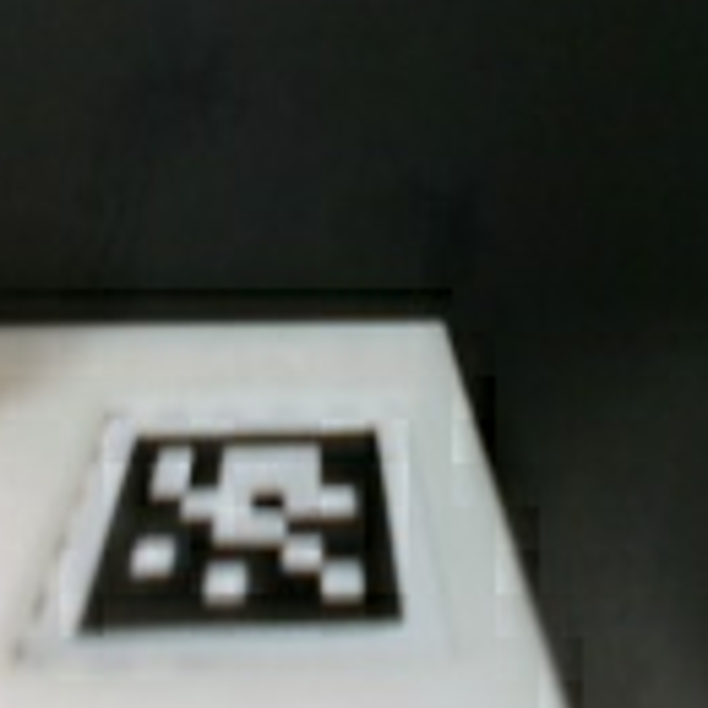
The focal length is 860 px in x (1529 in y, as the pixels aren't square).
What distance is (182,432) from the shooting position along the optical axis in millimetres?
72

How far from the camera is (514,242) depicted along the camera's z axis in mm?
91

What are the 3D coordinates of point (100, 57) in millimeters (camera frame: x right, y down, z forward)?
(-26, -17, 87)

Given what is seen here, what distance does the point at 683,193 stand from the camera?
0.091 m

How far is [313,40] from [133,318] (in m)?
0.025

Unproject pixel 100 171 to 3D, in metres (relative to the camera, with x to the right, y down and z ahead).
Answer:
(-0.026, -0.011, 0.088)

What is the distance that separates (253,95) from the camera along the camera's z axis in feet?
0.288

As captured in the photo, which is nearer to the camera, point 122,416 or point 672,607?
point 122,416

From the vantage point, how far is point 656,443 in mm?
95

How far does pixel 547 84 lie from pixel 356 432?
3.2cm

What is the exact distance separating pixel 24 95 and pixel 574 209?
57mm

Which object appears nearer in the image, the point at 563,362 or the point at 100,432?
the point at 100,432

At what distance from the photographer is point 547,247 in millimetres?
91

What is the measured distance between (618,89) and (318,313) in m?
0.034

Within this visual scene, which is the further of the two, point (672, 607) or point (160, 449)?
point (672, 607)

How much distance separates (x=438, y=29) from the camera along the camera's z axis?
0.287 ft

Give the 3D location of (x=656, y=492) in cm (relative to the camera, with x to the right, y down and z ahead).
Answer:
(3.3, 0.9, 9.6)

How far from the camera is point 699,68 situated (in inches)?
3.51

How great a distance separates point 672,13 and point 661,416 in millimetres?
24

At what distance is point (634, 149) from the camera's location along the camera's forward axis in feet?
0.296
